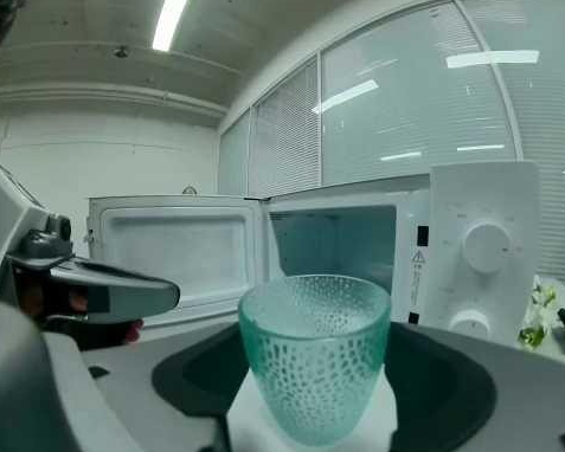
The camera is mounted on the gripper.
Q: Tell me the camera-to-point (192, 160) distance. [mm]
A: ~2802 millimeters
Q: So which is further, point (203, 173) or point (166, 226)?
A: point (203, 173)
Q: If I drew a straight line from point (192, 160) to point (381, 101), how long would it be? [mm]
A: ~2865 millimeters
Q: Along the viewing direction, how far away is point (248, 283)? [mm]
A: ~391 millimeters
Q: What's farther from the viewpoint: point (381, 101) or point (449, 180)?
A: point (381, 101)
